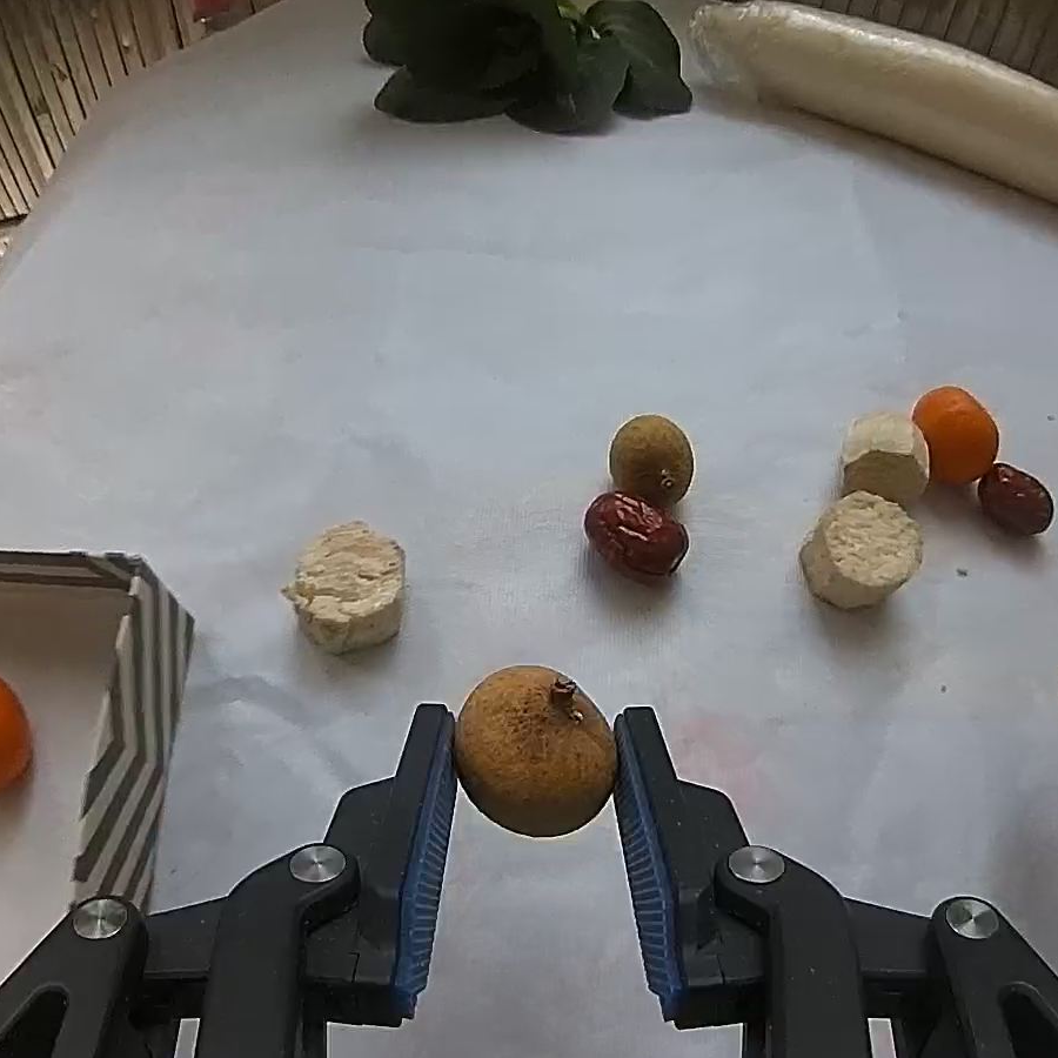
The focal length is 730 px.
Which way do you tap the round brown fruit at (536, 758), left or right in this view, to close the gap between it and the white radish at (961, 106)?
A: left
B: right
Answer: B: right
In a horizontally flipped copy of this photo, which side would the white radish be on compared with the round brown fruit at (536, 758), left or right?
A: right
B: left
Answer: B: left
